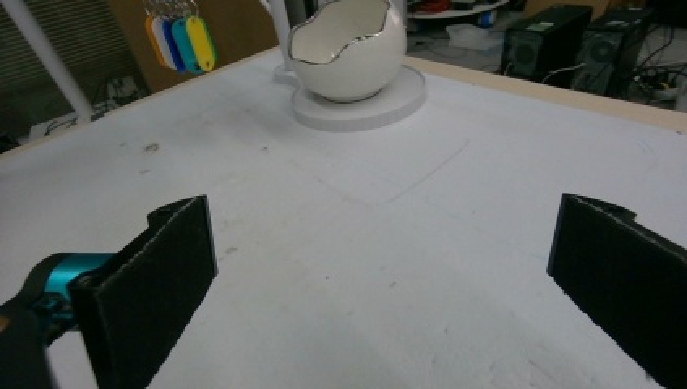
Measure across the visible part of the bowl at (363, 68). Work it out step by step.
True span ≈ 13.2 cm
Edge pixels: (289, 51), (404, 51)
Span in the image = 404 - 289 = 115 px
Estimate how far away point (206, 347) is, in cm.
21.1
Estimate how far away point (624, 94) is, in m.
1.524
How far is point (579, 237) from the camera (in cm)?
8.3
